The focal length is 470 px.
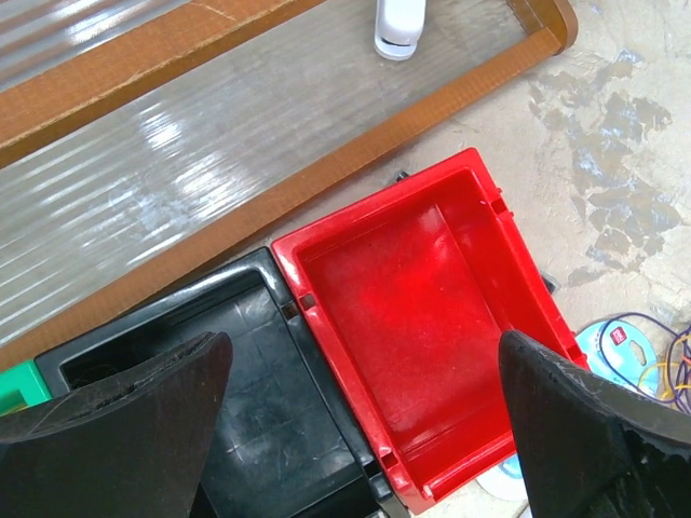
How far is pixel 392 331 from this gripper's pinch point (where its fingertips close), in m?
0.168

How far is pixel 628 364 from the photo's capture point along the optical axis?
1.100 ft

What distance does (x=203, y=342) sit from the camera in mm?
131

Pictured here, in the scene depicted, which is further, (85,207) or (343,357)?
(85,207)

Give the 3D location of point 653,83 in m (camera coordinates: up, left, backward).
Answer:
(0.146, -0.256, -0.362)

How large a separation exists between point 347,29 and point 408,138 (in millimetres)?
99

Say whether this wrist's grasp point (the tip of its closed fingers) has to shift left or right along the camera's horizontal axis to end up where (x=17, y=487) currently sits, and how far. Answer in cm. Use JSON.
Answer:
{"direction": "left", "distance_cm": 5.0}

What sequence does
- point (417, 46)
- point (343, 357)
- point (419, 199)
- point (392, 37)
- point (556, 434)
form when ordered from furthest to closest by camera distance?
1. point (417, 46)
2. point (392, 37)
3. point (419, 199)
4. point (343, 357)
5. point (556, 434)

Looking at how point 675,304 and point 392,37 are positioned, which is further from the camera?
point 675,304

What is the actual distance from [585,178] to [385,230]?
17.1 cm

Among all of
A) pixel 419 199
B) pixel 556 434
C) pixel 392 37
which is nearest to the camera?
pixel 556 434

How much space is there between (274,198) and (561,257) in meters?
0.217

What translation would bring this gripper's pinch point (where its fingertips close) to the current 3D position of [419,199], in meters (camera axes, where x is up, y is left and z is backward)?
(0.060, -0.036, -0.109)

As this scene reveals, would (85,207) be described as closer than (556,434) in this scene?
No

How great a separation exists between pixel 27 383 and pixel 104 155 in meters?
0.157

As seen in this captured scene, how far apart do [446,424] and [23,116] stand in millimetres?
275

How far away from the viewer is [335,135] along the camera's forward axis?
33.0cm

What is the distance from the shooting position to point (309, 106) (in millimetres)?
332

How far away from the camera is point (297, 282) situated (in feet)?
0.765

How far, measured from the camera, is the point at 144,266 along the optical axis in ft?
0.966

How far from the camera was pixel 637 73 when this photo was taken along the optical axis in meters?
0.362

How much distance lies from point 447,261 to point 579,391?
0.233m

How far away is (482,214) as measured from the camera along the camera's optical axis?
253mm

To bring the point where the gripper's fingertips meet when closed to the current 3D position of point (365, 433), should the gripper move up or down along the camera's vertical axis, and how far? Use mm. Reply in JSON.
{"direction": "down", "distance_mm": 60}

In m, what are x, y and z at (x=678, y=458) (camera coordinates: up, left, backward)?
(-0.026, -0.043, -0.055)

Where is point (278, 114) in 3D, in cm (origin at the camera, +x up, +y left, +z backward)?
(10.1, 4.6, -33.1)

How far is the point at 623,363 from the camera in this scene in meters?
0.335
